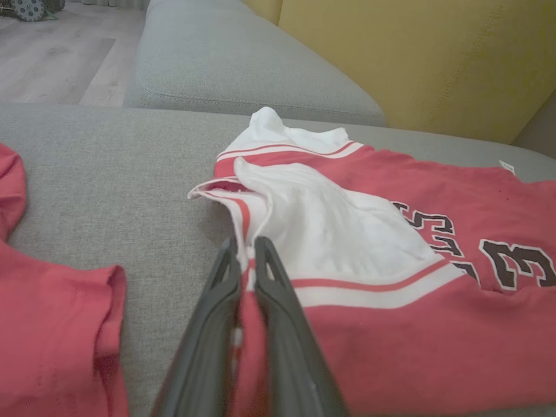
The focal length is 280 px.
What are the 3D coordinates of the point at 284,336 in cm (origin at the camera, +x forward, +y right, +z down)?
(6.7, 0.2, 3.1)

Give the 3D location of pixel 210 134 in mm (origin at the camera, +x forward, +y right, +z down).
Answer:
(305, -74, -81)

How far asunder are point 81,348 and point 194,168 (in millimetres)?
174

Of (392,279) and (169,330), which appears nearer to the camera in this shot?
(169,330)

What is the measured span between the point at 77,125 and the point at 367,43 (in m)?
0.790

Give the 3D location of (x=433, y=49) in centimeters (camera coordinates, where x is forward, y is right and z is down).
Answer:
(62.6, 32.2, -33.1)

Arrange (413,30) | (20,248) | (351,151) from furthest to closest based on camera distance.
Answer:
(413,30), (351,151), (20,248)

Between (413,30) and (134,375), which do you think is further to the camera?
(413,30)

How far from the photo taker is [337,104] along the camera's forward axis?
0.620 metres

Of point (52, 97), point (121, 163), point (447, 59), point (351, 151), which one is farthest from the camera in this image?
point (52, 97)

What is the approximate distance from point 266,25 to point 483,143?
958 mm

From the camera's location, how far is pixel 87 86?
119.1cm

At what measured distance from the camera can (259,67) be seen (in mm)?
623

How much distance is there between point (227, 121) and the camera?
34.7 cm

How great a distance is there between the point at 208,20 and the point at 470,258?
1.045m

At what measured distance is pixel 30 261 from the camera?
0.134m

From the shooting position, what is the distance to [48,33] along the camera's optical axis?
5.441 ft

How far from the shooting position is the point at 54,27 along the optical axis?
5.828 ft

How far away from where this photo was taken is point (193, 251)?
0.582ft

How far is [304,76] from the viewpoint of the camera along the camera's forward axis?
2.133 feet

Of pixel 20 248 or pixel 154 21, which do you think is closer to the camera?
pixel 20 248

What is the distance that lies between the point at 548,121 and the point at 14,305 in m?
0.998

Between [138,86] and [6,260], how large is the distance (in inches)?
18.79
